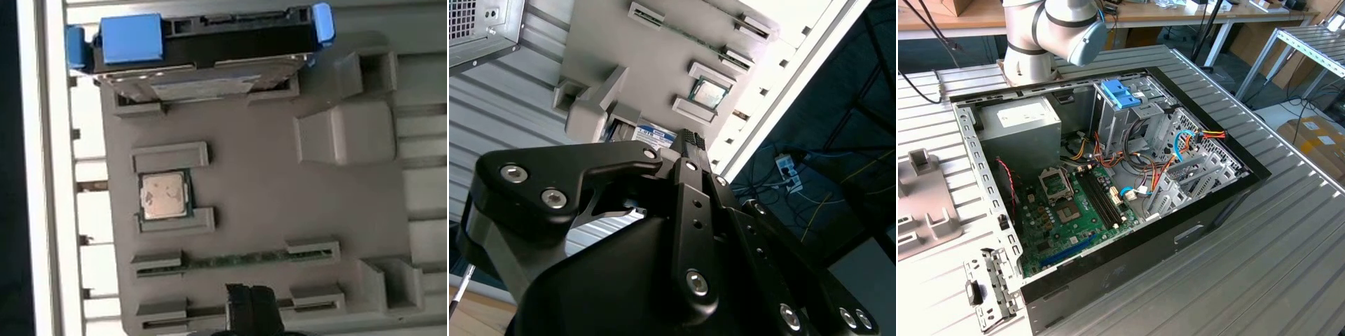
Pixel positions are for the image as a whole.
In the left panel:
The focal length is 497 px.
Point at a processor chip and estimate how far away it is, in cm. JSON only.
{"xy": [166, 196], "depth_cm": 35.5}
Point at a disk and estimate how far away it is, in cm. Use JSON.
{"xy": [192, 43], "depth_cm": 22.1}
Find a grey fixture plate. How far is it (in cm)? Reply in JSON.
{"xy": [243, 226], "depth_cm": 36.4}
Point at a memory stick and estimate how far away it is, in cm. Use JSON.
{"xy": [234, 257], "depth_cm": 36.0}
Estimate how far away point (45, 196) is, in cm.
36.8
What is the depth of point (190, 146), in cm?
35.4
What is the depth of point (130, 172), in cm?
36.0
